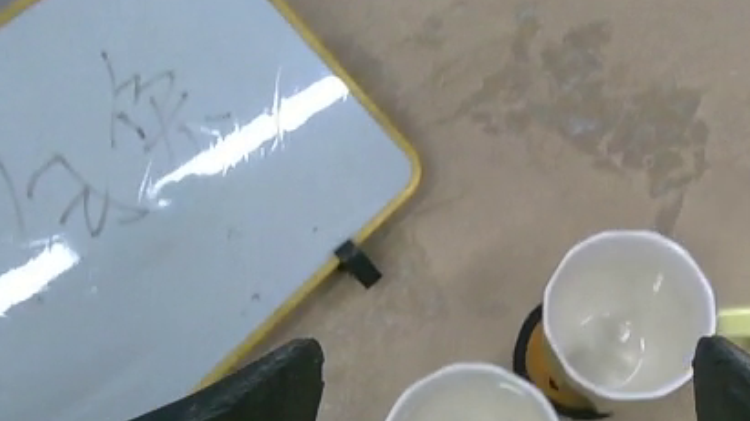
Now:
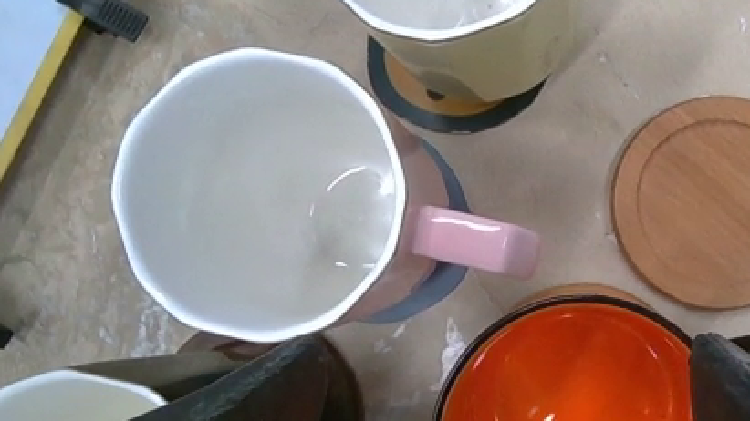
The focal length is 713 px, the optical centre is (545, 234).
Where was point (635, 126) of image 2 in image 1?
out of view
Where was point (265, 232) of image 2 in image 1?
out of view
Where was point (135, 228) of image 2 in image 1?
out of view
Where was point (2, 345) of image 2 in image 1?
out of view
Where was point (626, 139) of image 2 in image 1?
out of view
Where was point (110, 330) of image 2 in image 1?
out of view
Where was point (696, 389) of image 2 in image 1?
on the gripper
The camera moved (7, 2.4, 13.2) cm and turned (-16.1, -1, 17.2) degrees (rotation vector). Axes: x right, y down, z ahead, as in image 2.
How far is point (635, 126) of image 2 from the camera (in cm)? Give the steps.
Match in image 1: out of view, so can't triangulate
Depth ≈ 30.7 cm
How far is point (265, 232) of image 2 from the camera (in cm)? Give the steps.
Match in image 1: out of view, so can't triangulate
Depth ≈ 26.1 cm
